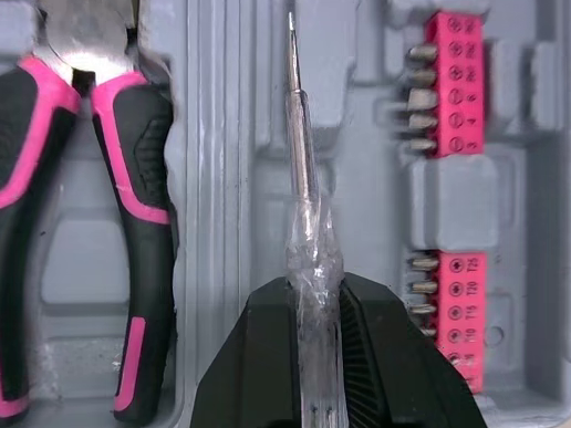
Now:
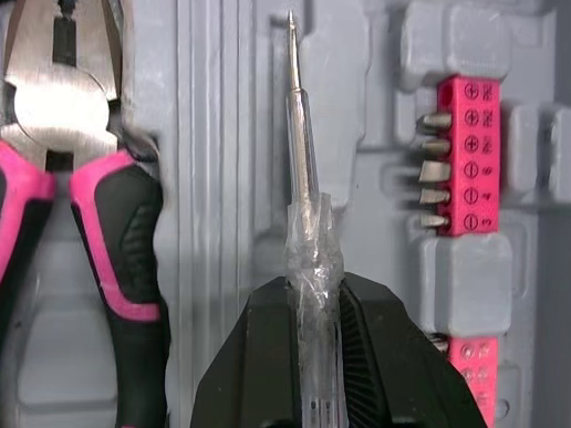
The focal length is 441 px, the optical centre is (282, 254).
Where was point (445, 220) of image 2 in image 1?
[433, 144]
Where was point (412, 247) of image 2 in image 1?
[403, 171]
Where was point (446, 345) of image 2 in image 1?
[436, 261]
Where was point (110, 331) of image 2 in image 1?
[124, 235]
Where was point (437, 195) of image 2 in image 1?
[425, 121]
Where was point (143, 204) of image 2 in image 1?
[155, 117]
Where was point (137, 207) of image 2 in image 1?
[150, 120]
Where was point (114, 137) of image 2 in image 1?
[131, 61]
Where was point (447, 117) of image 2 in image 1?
[432, 49]
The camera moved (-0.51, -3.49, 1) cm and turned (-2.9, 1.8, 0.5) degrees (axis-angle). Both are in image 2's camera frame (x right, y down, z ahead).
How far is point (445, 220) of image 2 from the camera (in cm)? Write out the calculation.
Match in image 1: (433, 144)
Lens distortion: small
Corrected for the turn = (433, 144) rotated by (2.9, -1.8, -0.5) degrees = (419, 120)
Parallax in y = 120 − 220 = -100 px
Pixels from centre = 120 − 254 = -134 px
Depth = (focal length × move down − pixels from centre × move ahead) ÷ parallax = (441 × (-3.49) − (-134) × 1) ÷ (-100) = (-1539.09 − (-134)) ÷ (-100) = -1405.09 ÷ (-100) = 14.1 cm
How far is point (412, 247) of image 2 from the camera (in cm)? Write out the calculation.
Match in image 1: (403, 171)
Lens distortion: small
Corrected for the turn = (403, 171) rotated by (2.9, -1.8, -0.5) degrees = (389, 147)
Parallax in y = 147 − 247 = -100 px
Pixels from centre = 147 − 254 = -107 px
Depth = (focal length × move down − pixels from centre × move ahead) ÷ parallax = (441 × (-3.49) − (-107) × 1) ÷ (-100) = (-1539.09 − (-107)) ÷ (-100) = -1432.09 ÷ (-100) = 14.3 cm
